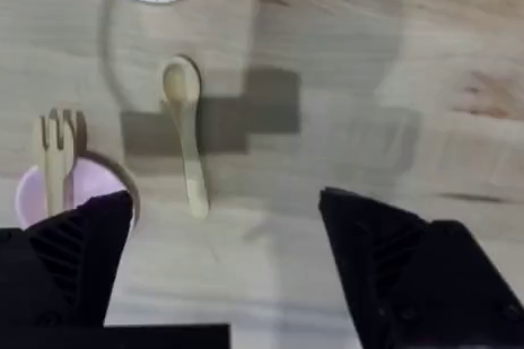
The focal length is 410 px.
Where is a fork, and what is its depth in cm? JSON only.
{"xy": [53, 133], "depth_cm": 25.3}
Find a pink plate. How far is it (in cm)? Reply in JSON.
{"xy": [96, 182], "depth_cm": 27.6}
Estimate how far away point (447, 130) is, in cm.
26.8
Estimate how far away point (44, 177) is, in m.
0.266
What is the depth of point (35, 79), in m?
0.253
